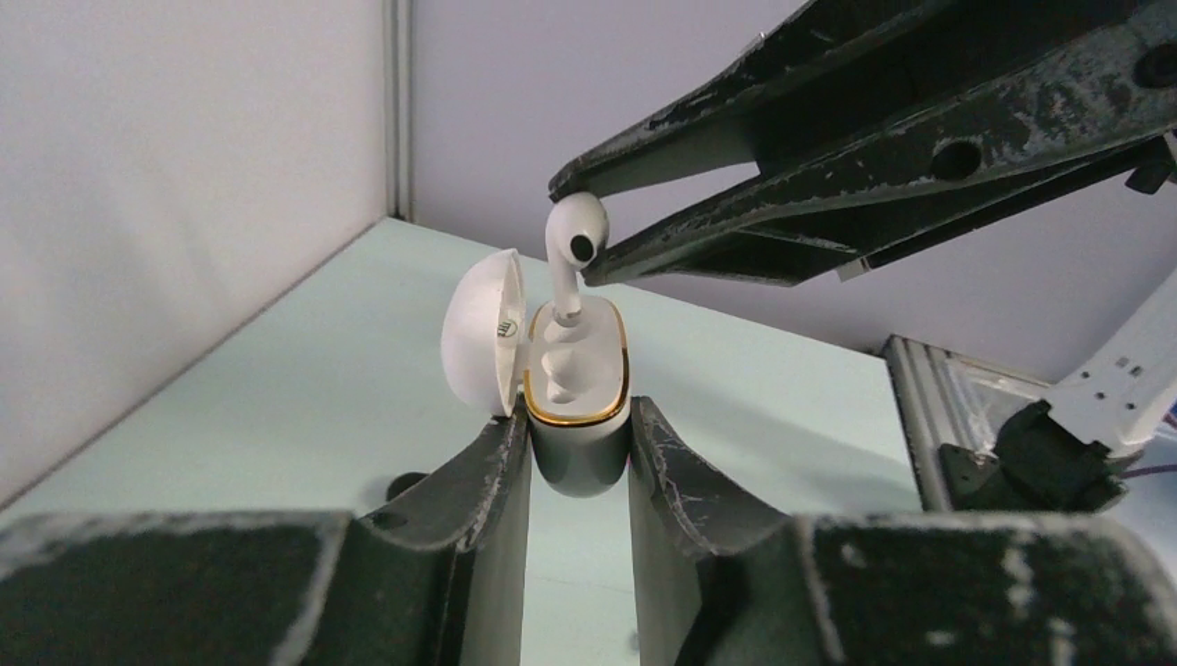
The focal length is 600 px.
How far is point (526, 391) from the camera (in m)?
0.126
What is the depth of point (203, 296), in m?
0.557
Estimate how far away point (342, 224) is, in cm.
75.4
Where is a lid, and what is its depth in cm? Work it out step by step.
Pixel: (487, 305)
Endpoints: (442, 325), (522, 335)
Size in the image = sqrt((522 - 442)^2 + (335 - 325)^2) = 81 px
True size: about 1.7 cm
Distance from the camera = focal length * true size / size in the image = 600 * 1.7 / 81 = 12.6 cm
